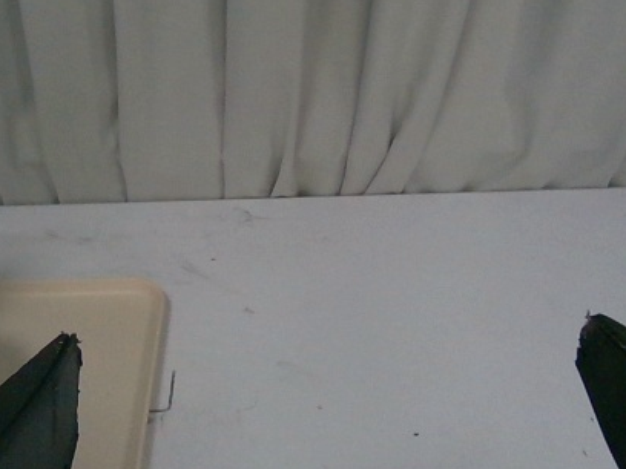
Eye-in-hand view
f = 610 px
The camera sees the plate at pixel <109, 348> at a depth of 45.5 cm.
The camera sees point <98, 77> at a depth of 52.3 cm.
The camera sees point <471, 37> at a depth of 54.7 cm.
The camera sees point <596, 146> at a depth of 63.9 cm.
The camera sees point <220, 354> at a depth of 45.8 cm.
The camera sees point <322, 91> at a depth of 57.1 cm.
